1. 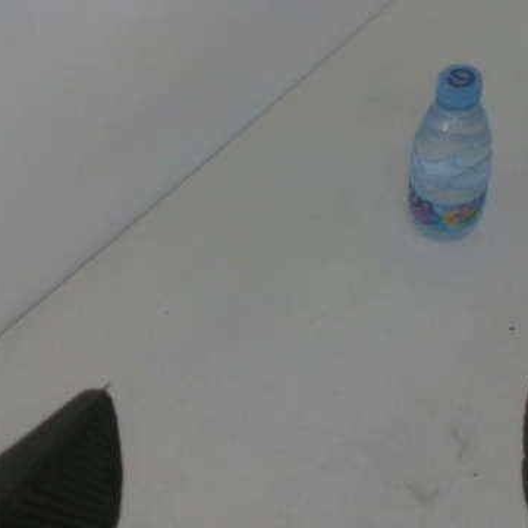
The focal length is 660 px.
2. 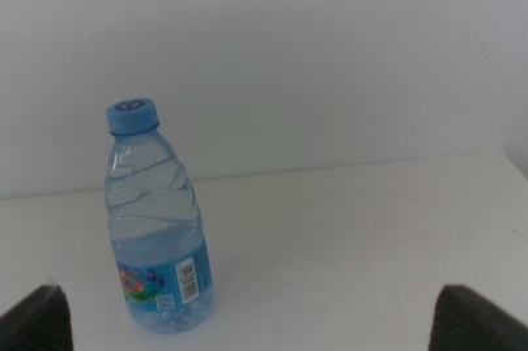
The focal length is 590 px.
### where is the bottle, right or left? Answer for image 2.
left

